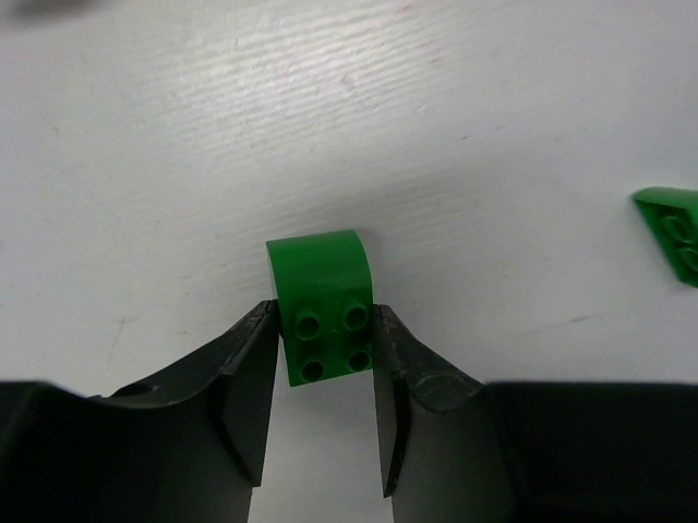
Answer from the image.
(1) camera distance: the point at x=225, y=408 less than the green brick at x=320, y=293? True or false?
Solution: True
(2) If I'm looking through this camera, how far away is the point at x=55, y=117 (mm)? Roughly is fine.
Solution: 167 mm
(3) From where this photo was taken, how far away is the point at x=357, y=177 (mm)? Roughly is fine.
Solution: 174 mm
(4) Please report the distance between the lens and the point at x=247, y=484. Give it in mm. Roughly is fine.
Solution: 98 mm
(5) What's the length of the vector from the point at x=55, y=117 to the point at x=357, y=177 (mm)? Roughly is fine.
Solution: 122 mm
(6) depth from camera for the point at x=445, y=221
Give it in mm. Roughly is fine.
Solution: 180 mm
